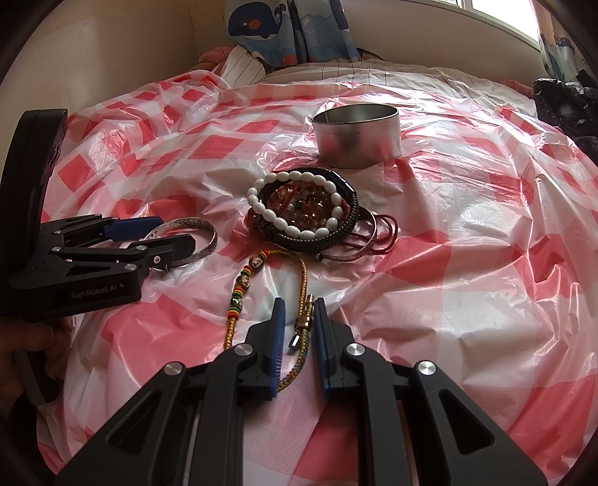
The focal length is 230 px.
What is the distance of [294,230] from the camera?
151 millimetres

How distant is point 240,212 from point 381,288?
5.13 inches

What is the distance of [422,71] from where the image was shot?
56.6 centimetres

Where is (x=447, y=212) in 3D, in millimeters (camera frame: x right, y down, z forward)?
(108, -28, 142)

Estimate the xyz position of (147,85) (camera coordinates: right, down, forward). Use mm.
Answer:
(-428, -465, 409)

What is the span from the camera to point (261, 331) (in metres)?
0.09

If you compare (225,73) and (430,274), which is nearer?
(430,274)

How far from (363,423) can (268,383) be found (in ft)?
0.11

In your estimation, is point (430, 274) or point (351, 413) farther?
point (430, 274)

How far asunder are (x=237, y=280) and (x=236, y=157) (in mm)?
147

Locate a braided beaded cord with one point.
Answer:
(303,284)

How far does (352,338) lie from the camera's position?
0.286 feet

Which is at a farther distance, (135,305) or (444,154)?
(444,154)

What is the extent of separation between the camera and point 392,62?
70.3cm

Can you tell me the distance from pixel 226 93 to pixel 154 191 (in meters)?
0.48

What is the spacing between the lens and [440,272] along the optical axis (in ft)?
0.36

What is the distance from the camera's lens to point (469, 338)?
79 mm

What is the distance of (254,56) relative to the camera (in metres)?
0.64
